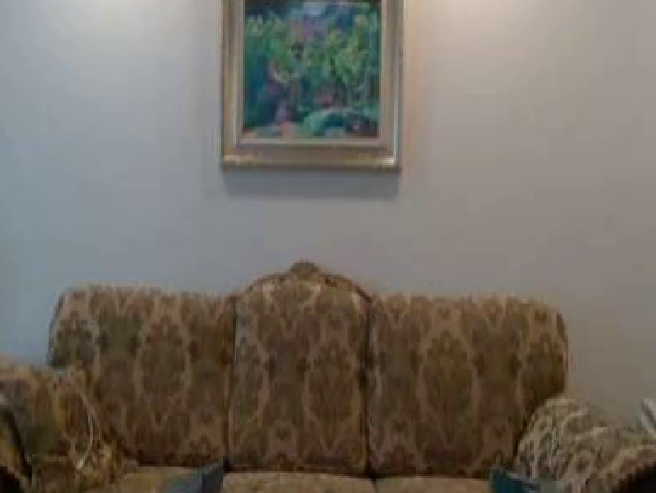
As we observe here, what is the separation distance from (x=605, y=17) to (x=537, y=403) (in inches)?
50.53

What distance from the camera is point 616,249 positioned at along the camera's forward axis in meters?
2.361

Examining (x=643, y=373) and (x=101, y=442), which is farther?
(x=643, y=373)

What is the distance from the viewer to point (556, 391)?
203.9cm

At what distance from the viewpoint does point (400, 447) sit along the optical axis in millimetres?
1990

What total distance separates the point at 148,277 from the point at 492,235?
150.4 cm

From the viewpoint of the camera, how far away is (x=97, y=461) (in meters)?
1.814

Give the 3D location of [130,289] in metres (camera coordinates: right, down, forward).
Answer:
(-0.798, 0.133, 2.207)

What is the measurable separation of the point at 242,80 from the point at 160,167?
459mm

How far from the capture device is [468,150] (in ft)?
7.891

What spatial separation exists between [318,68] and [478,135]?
0.720m

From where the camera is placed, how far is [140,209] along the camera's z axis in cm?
244.6

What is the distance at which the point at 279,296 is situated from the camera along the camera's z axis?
217.7 cm

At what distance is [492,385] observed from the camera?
6.635ft

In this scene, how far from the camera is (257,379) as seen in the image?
2.085 meters

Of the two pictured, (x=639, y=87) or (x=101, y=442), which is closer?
(x=101, y=442)

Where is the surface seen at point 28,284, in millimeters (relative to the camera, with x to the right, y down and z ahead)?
(-1347, 131, 2449)

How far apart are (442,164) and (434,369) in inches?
28.24

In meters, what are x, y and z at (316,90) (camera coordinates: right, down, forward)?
(-0.049, -0.501, 2.440)

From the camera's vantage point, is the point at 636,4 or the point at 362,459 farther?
the point at 636,4

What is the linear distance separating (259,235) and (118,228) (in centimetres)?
63.0
